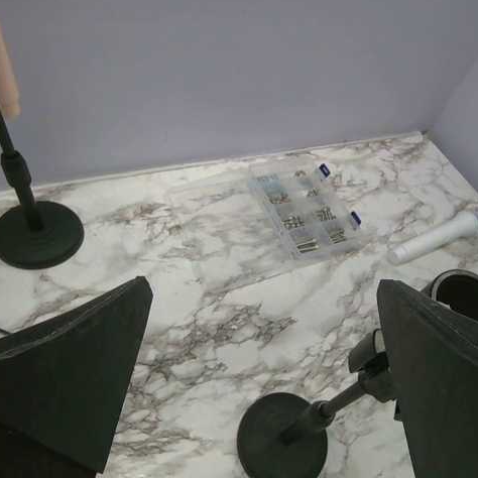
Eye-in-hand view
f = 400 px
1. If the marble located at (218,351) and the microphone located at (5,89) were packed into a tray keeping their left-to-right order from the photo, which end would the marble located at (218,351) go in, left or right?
right
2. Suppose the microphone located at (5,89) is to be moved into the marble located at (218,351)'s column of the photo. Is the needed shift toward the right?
yes
